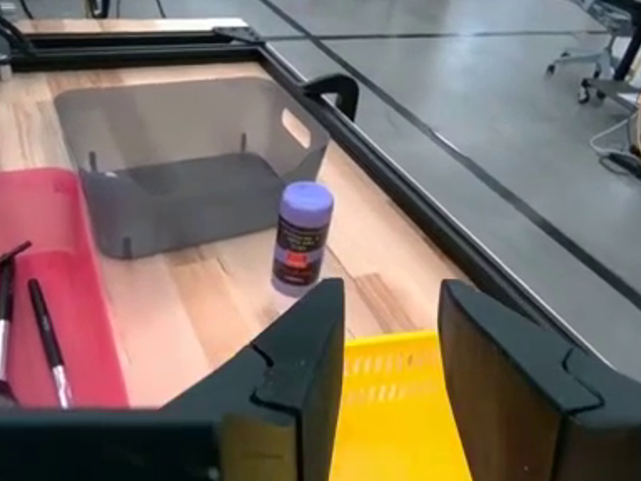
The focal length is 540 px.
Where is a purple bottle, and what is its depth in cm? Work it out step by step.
Location: (306, 206)
Edges: (278, 235), (324, 242)
Span in the image = sqrt((324 - 278)**2 + (242 - 235)**2) = 47 px
Physical span ~ 3.0 cm
Distance = focal length * physical span / span in the image = 540 * 3.0 / 47 = 34.5 cm
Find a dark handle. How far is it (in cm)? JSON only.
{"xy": [339, 86], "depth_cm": 67.6}
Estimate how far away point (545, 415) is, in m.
0.061
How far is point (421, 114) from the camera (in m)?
2.839
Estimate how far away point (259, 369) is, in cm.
6.8
